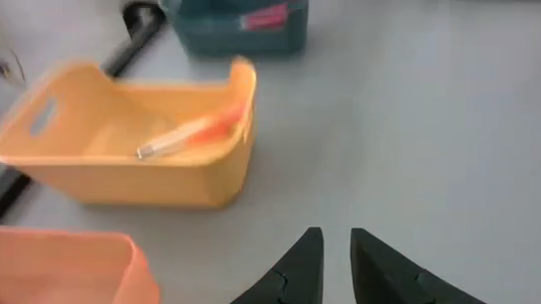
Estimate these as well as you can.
[request] Figure out whether the pink bin located at (54, 272) lies left or right of the hand.
[reply] Looks like left.
[request] Figure out whether the yellow-orange bin located at (104, 115) lies left or right of the hand.
[reply] Looks like left.
[request] How much farther forward along the tool axis is the pink bin located at (54, 272) than the fingertips?
[reply] It's 124 mm.
[request] would 100 mm of forward travel leave the gripper short of the yellow-orange bin located at (104, 115)
[reply] Yep.
[request] Along the gripper frame's vertical axis, how far is the pink bin located at (54, 272) from where the gripper points?
[reply] Target offset 101 mm down.
